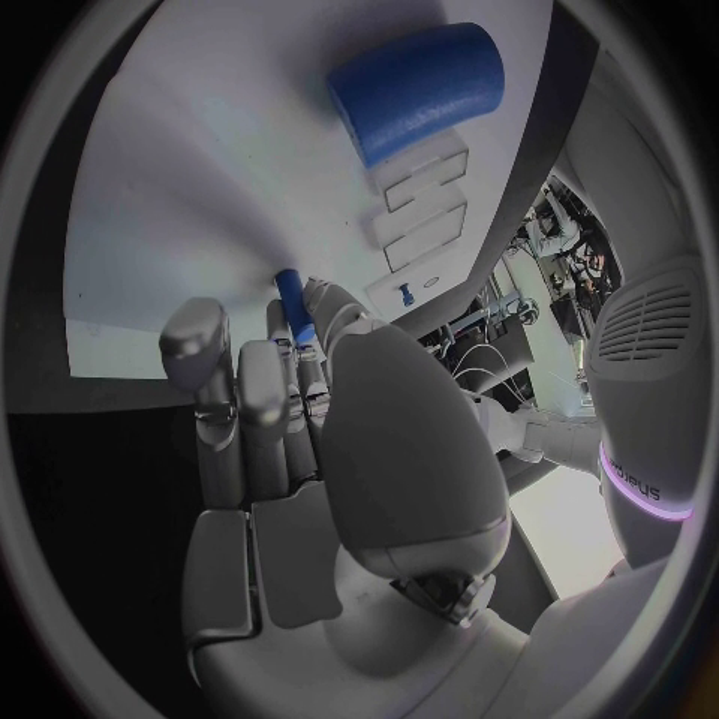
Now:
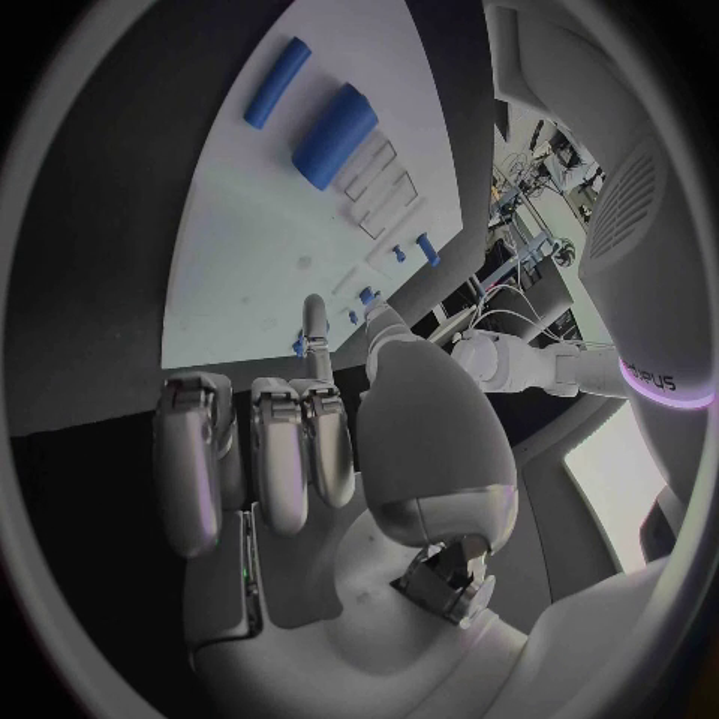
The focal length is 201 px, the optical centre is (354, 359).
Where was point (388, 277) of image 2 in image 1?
[380, 314]
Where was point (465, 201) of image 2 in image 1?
[482, 254]
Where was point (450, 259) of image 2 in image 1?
[440, 307]
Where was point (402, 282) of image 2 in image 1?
[390, 320]
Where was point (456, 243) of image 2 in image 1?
[452, 293]
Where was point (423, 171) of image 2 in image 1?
[468, 208]
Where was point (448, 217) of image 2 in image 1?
[461, 267]
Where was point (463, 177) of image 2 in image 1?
[493, 230]
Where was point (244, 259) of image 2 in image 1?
[188, 250]
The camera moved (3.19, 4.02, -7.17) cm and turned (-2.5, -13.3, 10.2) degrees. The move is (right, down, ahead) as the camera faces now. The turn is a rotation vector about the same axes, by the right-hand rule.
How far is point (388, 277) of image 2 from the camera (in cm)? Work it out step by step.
In image 1: (380, 314)
Lens distortion: too large to triangulate
Depth ~ 35.5 cm
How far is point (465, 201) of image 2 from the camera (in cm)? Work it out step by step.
In image 1: (482, 254)
Lens distortion: too large to triangulate
Depth ~ 27.0 cm
